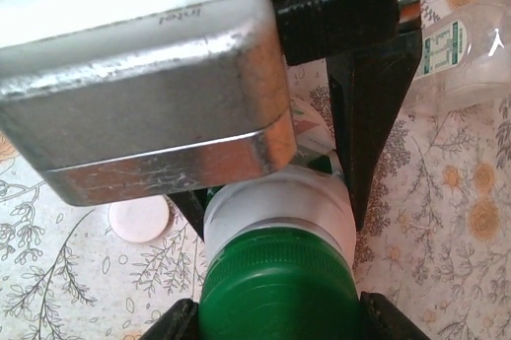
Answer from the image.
| the white bottle at pixel (486, 51) from gripper fingertips | 22.8 cm |
| the floral table cover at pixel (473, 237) left-right relation to gripper | right |
| nearest fingertip candidate the green cap at pixel (280, 310) vs the white cap at pixel (137, 221) | the green cap |
